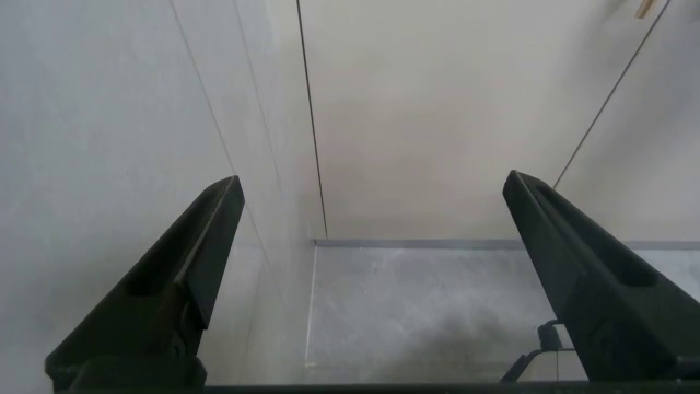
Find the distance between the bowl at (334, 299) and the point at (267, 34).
I can't spot any bowl.

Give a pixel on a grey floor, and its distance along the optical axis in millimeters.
(438, 308), 737 mm

